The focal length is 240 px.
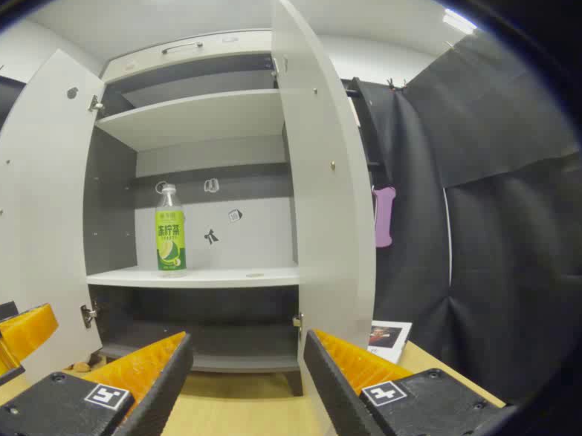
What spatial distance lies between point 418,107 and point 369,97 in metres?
0.272

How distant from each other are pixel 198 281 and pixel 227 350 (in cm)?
21.5

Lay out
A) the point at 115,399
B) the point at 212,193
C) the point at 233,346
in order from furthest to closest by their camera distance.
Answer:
the point at 212,193
the point at 233,346
the point at 115,399

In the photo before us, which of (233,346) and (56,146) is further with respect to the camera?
(233,346)

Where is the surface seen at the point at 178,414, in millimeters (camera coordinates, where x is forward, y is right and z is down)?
(282, -202, 454)

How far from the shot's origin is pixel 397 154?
100.4cm

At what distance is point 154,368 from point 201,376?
556 mm

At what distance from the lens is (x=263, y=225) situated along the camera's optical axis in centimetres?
70.9

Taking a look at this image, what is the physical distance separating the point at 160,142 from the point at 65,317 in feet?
2.058

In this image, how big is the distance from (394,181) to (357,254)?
95.2cm

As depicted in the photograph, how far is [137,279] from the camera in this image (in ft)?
1.362

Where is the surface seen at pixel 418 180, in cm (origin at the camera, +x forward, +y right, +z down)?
(98.8, 59.9, -21.0)

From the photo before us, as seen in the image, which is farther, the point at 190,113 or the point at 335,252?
the point at 190,113

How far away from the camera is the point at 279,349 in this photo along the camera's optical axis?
1.545ft

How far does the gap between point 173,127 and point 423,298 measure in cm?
123.0

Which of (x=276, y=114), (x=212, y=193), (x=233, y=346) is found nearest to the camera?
(x=233, y=346)

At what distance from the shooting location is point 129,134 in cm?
53.5

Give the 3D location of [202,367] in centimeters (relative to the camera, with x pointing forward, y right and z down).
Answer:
(37.2, -16.6, 34.6)

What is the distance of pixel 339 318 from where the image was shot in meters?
0.192

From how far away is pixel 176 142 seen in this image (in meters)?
0.664

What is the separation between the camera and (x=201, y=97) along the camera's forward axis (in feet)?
1.499

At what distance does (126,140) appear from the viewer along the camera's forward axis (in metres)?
0.564
